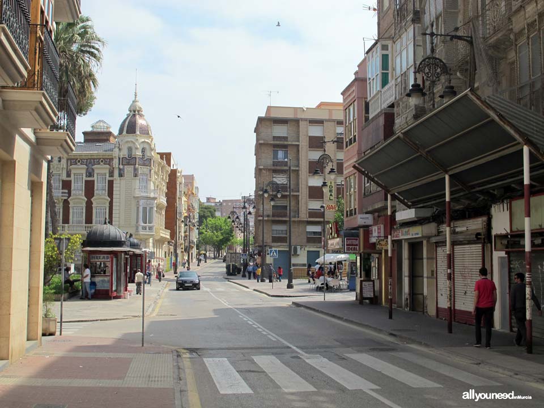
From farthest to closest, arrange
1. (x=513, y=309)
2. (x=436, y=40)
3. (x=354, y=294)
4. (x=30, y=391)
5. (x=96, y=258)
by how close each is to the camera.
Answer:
1. (x=354, y=294)
2. (x=96, y=258)
3. (x=436, y=40)
4. (x=513, y=309)
5. (x=30, y=391)

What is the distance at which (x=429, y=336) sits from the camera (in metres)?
15.6

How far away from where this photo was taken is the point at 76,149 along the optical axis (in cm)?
7481

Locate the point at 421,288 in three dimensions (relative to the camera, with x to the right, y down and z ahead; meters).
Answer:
(5.86, 3.33, 23.62)

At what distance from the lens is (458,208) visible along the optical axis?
63.3ft

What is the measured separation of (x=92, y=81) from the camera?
31250mm

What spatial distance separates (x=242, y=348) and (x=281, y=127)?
65027 mm

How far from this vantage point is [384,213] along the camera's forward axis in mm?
27109

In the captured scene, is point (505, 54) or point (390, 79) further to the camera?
point (390, 79)

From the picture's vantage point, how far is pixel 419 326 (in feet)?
59.2

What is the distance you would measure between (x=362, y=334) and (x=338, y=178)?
6213 centimetres

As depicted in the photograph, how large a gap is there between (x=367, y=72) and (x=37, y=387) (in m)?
23.5

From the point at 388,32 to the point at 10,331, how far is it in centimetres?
2152

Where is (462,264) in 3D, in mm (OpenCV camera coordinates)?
(6062, 1937, 19125)

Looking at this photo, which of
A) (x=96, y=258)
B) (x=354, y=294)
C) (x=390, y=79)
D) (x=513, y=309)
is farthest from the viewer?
(x=354, y=294)

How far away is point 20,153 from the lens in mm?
11398

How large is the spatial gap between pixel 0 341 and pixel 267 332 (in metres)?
8.42

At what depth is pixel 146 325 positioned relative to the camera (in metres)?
19.9

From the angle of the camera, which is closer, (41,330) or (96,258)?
(41,330)

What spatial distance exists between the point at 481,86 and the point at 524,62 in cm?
179

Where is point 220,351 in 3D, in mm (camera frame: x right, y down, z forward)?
(-1187, 3403, 13922)

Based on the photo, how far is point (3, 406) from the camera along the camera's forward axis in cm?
777

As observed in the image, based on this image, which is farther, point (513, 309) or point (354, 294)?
point (354, 294)
